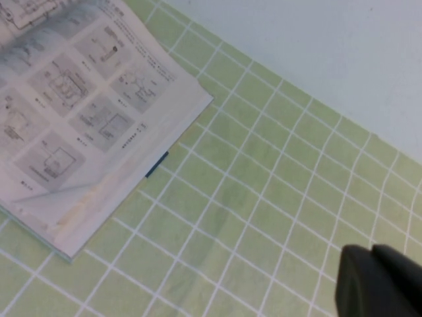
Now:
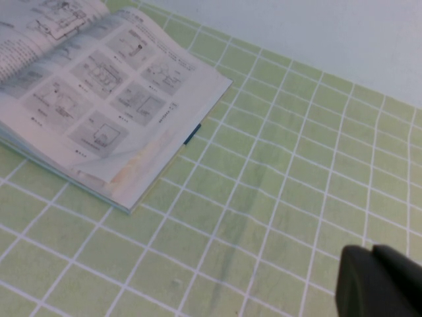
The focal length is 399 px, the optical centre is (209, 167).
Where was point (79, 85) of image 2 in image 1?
[36, 99]
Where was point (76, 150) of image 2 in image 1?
[22, 182]
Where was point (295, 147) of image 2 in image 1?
[263, 188]
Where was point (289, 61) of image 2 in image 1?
[278, 79]
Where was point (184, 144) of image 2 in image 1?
[146, 177]
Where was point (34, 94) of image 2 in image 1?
out of view
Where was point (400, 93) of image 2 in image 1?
[386, 133]
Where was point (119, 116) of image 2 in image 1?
[78, 138]
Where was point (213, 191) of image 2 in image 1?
[167, 238]
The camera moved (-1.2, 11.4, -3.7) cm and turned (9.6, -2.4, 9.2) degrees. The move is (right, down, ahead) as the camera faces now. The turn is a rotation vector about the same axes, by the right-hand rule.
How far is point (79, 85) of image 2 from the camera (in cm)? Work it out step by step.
In image 1: (36, 99)
Lens distortion: small
Corrected for the turn = (36, 99) rotated by (-9.6, 2.4, -9.2) degrees = (54, 193)
Shift in y = 193 − 85 = 108 px
Pixels from centre = 193 − 167 = 26 px
Depth = (focal length × move down − pixels from centre × move ahead) / shift = (399 × 11.4 − 26 × (-3.7)) / 108 = (4548.6 − (-96.2)) / 108 = 4644.8 / 108 = 43.0 cm
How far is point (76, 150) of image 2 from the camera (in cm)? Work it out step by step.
In image 1: (22, 182)
Lens distortion: small
Corrected for the turn = (22, 182) rotated by (-9.6, 2.4, -9.2) degrees = (48, 278)
Shift in y = 278 − 150 = 128 px
Pixels from centre = 278 − 167 = 111 px
Depth = (focal length × move down − pixels from centre × move ahead) / shift = (399 × 11.4 − 111 × (-3.7)) / 128 = (4548.6 − (-410.7)) / 128 = 4959.3 / 128 = 38.7 cm
